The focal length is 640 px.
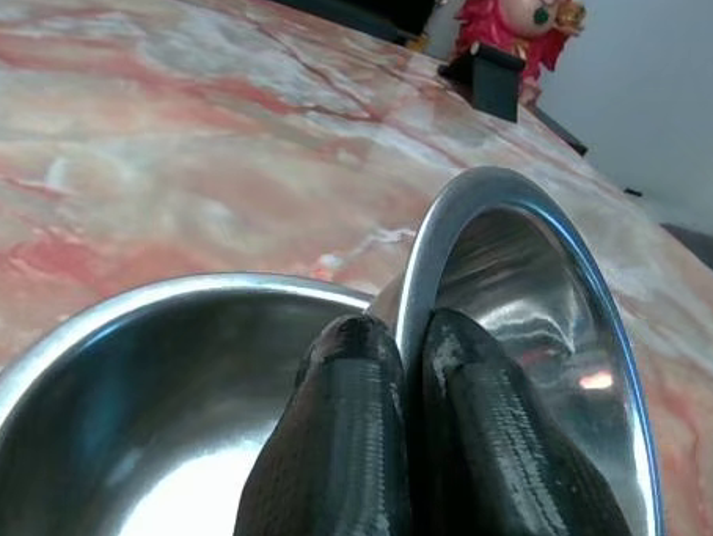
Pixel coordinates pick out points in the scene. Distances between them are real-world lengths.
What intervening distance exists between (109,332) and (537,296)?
11.3 centimetres

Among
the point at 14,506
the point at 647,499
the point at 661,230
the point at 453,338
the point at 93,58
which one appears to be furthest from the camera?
the point at 661,230

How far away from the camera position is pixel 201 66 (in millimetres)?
485

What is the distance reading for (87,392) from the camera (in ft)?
0.51

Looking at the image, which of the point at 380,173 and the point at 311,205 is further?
the point at 380,173

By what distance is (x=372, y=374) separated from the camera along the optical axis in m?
0.07

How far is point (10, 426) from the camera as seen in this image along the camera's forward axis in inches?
5.10

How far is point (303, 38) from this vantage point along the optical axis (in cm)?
68.3

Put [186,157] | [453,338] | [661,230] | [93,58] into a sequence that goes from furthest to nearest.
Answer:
[661,230] > [93,58] > [186,157] > [453,338]

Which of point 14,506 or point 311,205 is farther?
point 311,205

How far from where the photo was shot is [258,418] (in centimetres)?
19.0

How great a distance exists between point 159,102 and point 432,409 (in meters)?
0.37

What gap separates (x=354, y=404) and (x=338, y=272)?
245mm

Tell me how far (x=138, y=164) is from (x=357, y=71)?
0.38 meters

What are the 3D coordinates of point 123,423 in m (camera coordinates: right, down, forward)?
(-0.061, 0.040, 0.163)

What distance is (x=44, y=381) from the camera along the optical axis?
0.466ft

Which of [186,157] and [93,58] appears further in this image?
[93,58]

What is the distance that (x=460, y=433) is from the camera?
0.224ft

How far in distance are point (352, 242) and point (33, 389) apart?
0.22 metres

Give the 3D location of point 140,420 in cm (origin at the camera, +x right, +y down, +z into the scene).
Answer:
(-5.8, 4.1, 16.8)

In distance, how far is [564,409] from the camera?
184mm

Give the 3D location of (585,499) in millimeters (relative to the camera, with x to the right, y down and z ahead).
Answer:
(22, 22, 61)
